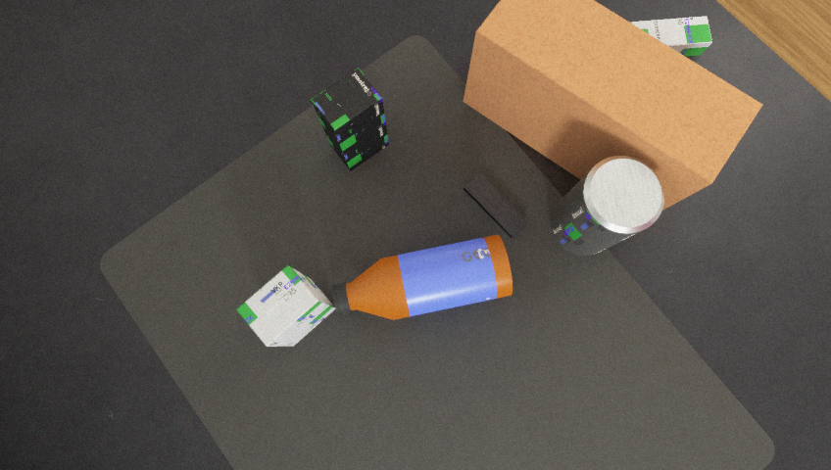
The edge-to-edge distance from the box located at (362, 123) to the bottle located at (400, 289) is 10.3 cm.
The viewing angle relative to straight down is 11 degrees.
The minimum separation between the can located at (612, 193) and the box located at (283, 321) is 23.1 cm.
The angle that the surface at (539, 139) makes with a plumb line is 0 degrees.
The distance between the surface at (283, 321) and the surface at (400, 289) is 10.7 cm.
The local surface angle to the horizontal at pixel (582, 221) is 90 degrees.
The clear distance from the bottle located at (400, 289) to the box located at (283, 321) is 0.5 cm.
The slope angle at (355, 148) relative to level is 90 degrees.
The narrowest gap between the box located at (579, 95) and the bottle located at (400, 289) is 10.7 cm.
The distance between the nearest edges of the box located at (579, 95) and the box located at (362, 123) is 9.3 cm.
